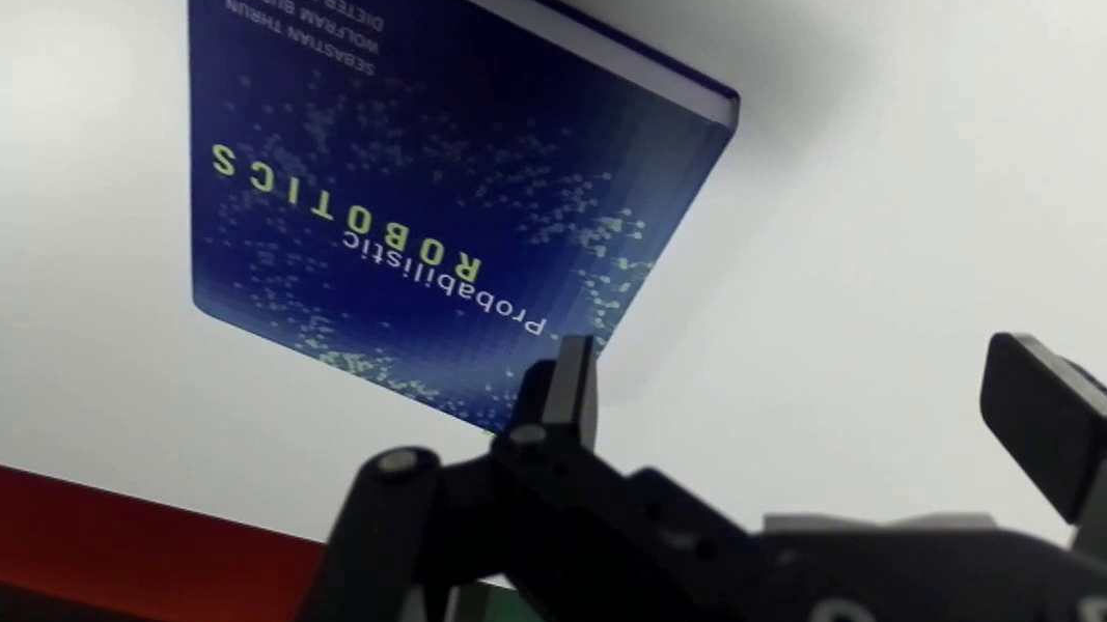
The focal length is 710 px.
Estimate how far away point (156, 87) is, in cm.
33.9
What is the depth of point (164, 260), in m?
0.414
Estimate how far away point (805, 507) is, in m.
0.449
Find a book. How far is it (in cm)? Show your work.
Location: (410, 167)
Edges: (189, 57), (639, 288)
Size in the image = √((639 − 189)² + (288 − 57)²) = 506 px
True size ≈ 20.2 cm
Distance = focal length × true size / size in the image = 710 × 20.2 / 506 = 28.3 cm
